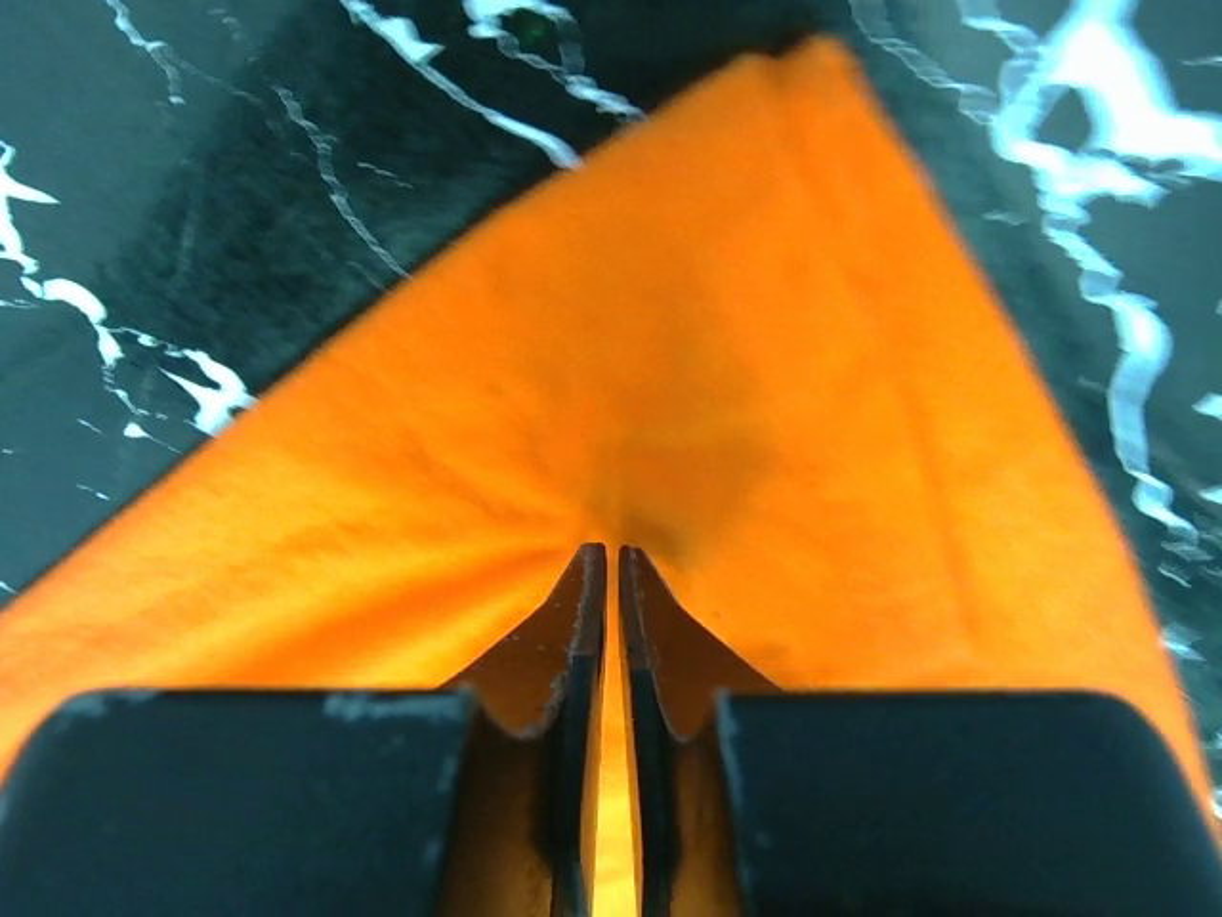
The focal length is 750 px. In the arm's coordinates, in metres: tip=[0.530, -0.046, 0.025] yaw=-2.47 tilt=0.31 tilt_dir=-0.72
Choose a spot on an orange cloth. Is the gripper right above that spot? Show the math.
Orange cloth: pixel (728, 352)
Going straight down, the gripper lands at: (610, 562)
Error right in the image ≈ 0.021 m
Error up in the image ≈ 0.044 m
Image right, in the arm's axes = (cos(yaw), sin(yaw)) = (cos(-2.47), sin(-2.47)) = (-0.783, -0.622)
Image up, in the arm's axes = (-sin(yaw), cos(yaw)) = (0.622, -0.783)
Move = error right × image right + error up × image up = 0.021 × (-0.783, -0.622) + 0.044 × (0.622, -0.783) = (0.011, -0.048) m
Goal = tip + move = (0.530, -0.046) + (0.011, -0.048) = (0.541, -0.094) m
Length of the move = √(0.011² + (-0.048)²) = 0.049 m
Lined up (within 0.02 m)? 0.049 ≥ 0.02, so no
